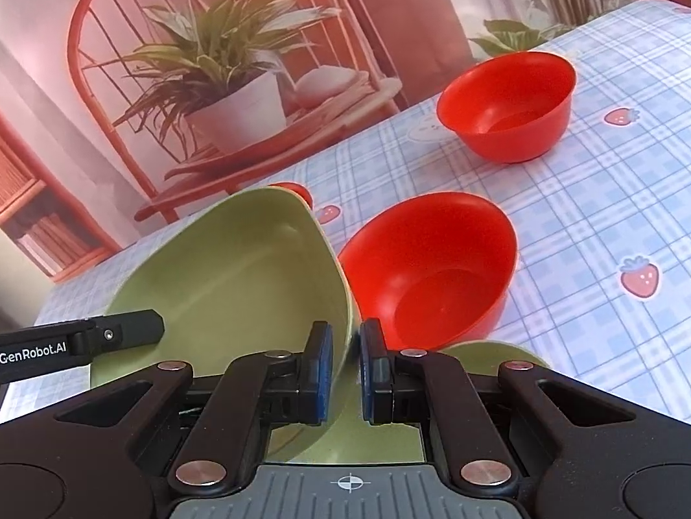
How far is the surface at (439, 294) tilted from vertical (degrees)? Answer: 86
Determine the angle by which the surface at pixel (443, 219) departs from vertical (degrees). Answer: 27
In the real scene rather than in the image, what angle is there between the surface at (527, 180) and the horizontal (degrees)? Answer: 0
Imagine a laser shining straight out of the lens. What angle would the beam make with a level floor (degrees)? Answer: 39
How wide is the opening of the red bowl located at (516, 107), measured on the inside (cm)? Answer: 10.7
